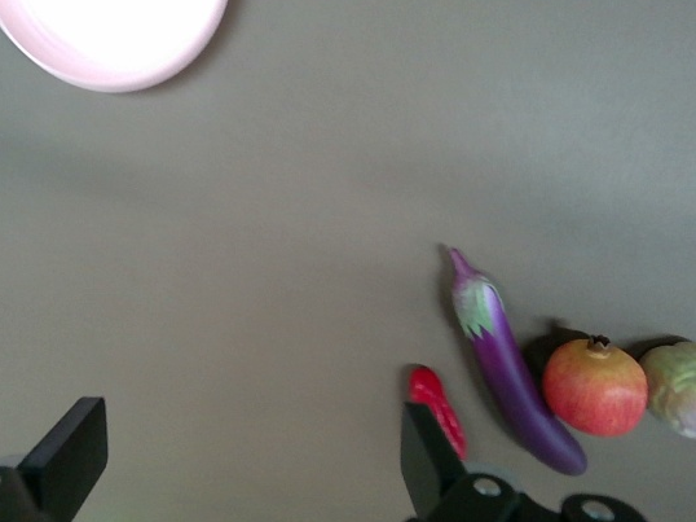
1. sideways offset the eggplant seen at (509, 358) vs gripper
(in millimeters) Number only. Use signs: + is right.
+201
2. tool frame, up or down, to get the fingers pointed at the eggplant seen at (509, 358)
down
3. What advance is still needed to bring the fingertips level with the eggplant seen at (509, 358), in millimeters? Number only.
259
